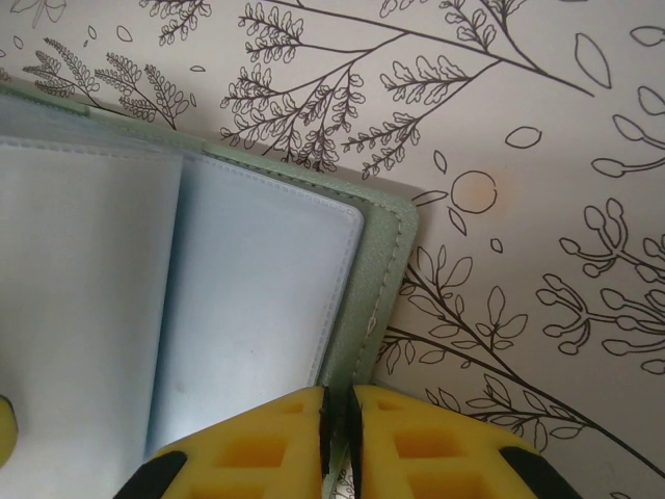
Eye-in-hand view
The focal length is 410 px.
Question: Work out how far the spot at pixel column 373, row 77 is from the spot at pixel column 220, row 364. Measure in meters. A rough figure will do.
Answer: 0.08 meters

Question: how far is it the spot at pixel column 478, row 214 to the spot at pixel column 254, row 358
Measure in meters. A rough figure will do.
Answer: 0.06 meters

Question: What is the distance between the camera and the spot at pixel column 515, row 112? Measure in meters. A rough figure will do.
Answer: 0.08 meters

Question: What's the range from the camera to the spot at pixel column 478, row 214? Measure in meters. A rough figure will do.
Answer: 0.08 meters

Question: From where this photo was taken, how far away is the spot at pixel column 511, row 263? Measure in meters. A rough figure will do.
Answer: 0.08 meters

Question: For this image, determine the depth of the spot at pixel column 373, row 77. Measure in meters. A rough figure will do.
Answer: 0.09 meters

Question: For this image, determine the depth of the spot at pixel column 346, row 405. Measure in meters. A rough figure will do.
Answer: 0.09 meters

